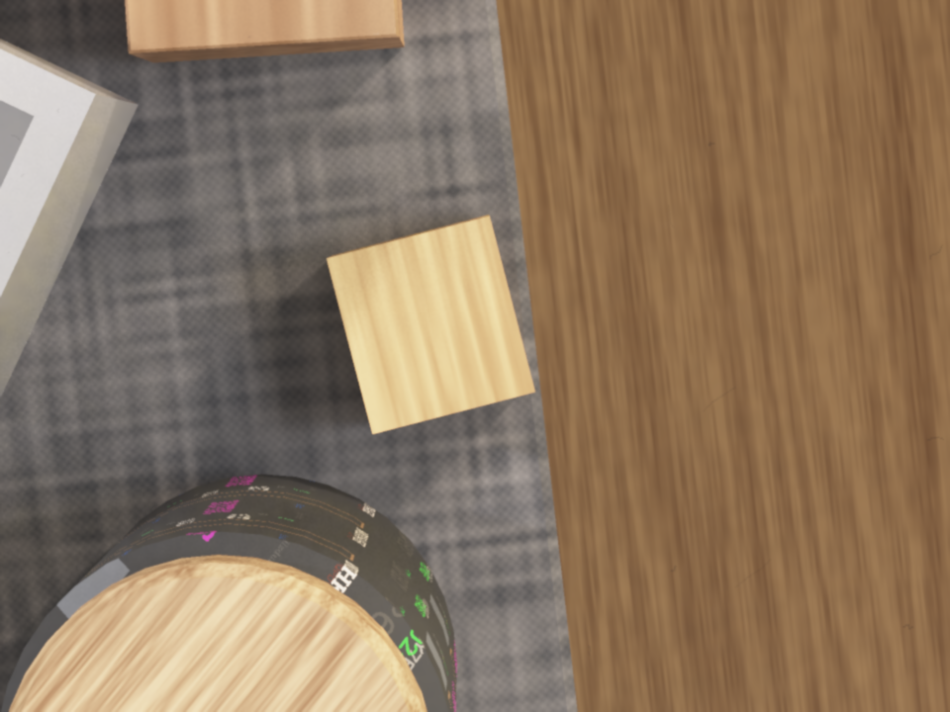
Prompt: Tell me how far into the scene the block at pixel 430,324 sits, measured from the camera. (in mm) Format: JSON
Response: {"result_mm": 630}

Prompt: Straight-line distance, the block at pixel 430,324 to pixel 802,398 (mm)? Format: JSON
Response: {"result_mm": 962}

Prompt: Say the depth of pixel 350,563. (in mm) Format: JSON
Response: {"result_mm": 555}

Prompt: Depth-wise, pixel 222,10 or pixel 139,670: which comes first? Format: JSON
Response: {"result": "pixel 139,670"}

